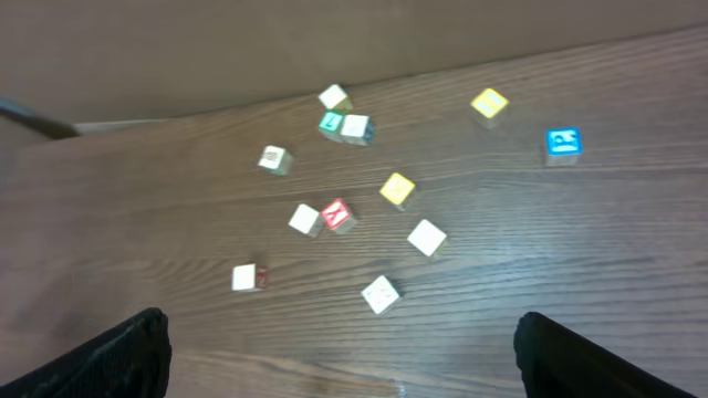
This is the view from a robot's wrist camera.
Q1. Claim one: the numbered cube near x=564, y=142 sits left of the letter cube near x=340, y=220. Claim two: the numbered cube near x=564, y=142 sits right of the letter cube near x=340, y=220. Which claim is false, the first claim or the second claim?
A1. the first claim

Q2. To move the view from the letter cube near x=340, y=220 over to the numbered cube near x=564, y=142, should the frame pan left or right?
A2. right

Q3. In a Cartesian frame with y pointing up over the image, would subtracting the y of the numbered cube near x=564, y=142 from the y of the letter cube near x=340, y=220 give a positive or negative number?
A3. negative

